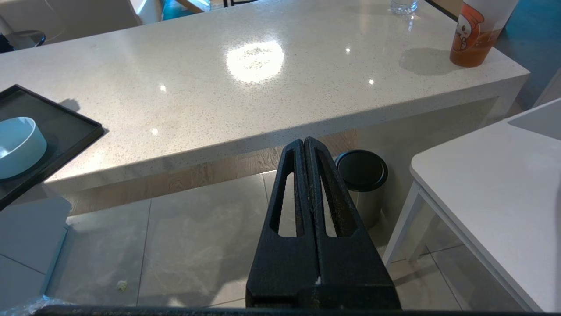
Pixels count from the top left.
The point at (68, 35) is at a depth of 201 centimetres.
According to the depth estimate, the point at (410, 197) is 58 centimetres from the camera.
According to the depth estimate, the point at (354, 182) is 103 centimetres from the camera.
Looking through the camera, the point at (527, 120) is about 57 centimetres away.
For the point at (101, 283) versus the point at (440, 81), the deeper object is the point at (101, 283).
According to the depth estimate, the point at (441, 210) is 51 centimetres from the camera.
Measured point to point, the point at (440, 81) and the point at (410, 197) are 23 centimetres apart.
